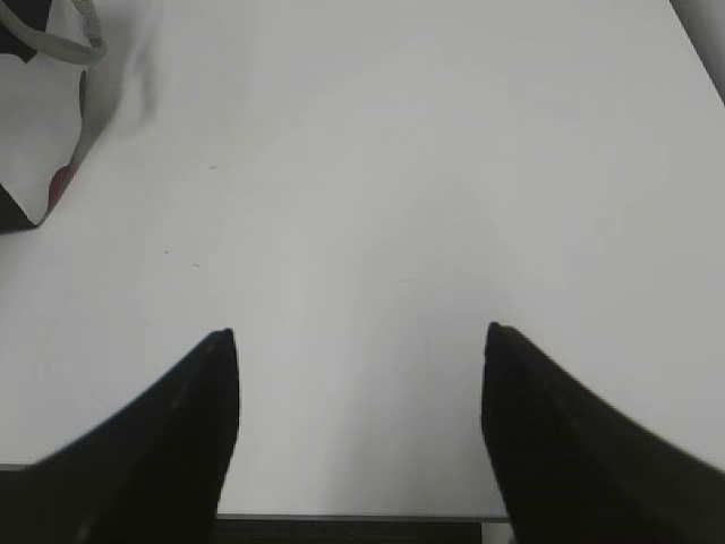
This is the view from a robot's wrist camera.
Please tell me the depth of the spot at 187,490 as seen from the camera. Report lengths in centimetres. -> ~8.9 centimetres
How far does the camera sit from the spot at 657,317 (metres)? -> ~0.364 metres
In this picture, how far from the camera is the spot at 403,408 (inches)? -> ~13.3 inches
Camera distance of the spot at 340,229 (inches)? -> ~16.5 inches
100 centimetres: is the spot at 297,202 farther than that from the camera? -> nope
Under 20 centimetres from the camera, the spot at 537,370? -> yep
